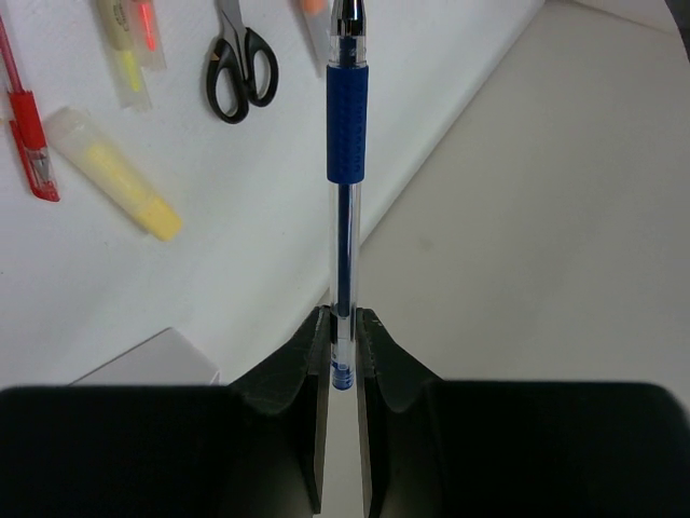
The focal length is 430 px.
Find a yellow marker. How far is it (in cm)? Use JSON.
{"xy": [72, 134], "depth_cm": 24.0}
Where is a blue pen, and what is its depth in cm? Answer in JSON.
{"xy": [348, 70], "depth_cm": 9.6}
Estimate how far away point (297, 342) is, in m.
0.107
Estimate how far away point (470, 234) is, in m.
0.655
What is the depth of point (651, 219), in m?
0.595
